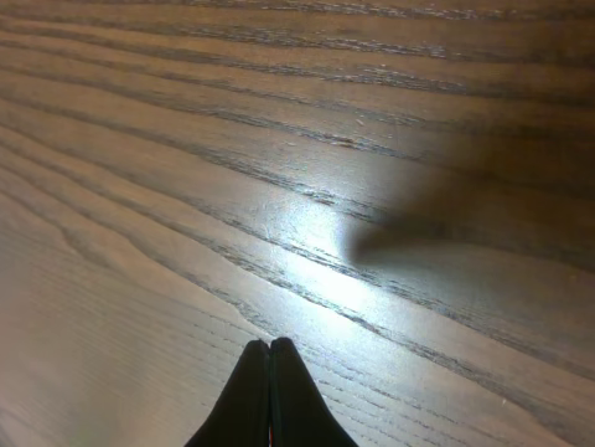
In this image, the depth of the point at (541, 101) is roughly 8 cm.
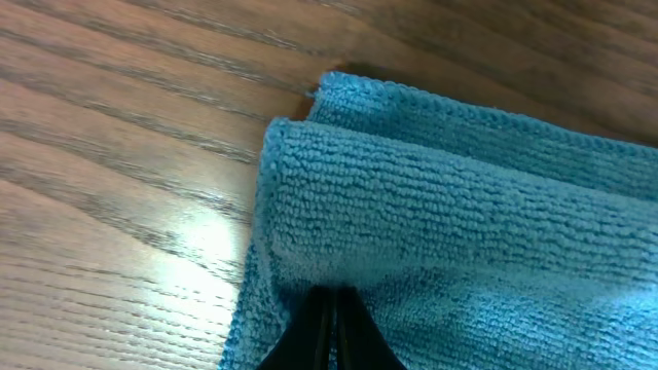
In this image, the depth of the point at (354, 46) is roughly 9 cm.
